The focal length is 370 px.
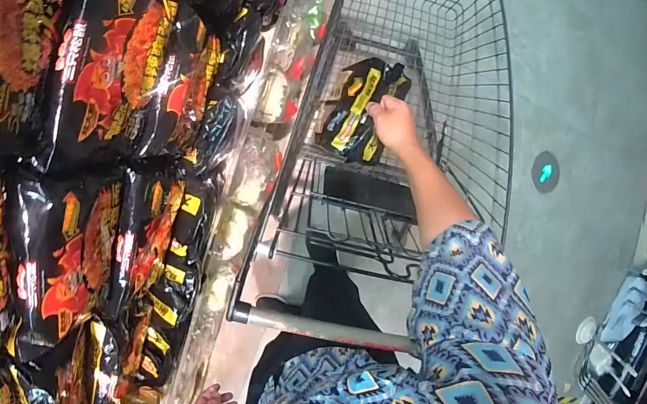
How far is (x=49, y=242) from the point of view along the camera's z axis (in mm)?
245

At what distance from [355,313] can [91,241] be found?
0.647 metres

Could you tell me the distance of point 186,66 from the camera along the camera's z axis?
0.360 m

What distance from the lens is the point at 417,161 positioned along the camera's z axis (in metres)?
0.546

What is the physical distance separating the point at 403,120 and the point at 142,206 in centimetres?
42.2

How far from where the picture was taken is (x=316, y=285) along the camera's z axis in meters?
0.952

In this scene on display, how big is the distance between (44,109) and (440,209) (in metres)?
0.470

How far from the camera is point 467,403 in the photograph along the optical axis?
8.05 inches

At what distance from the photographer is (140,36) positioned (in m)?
0.273

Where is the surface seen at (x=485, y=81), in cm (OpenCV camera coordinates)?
(35.6, -25.6, 70.7)

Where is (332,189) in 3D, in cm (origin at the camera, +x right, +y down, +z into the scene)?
(2.2, -3.0, 86.1)

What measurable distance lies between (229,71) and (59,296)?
0.352m

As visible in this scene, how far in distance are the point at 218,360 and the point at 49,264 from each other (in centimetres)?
134.4

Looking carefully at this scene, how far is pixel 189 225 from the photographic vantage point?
1.585ft

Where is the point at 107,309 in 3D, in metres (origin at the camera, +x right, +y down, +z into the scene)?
(-0.262, 0.134, 0.381)

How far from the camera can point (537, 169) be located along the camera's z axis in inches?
54.74

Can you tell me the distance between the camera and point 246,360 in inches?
57.66
